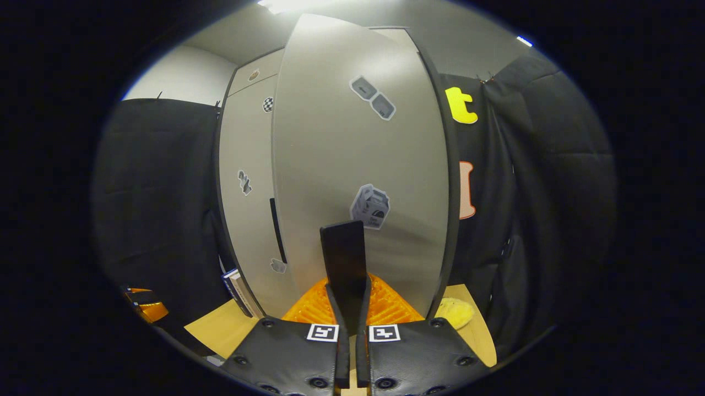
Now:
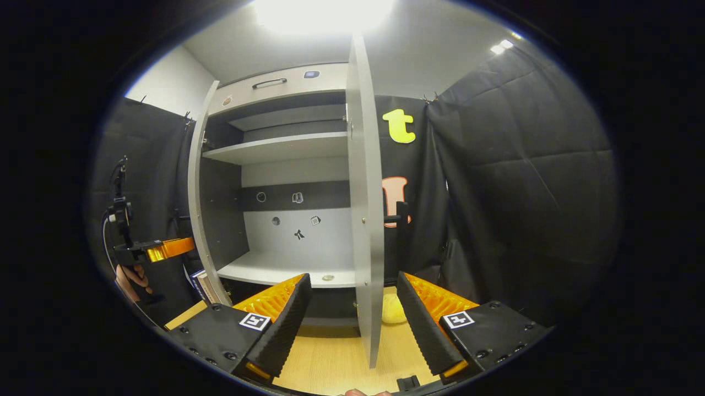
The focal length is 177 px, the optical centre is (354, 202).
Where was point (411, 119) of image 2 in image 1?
[470, 98]
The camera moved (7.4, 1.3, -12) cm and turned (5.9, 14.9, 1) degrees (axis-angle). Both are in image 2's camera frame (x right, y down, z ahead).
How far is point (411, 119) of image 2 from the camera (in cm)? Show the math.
In image 1: (470, 98)
Lens distortion: too large to triangulate
Depth: about 101.4 cm
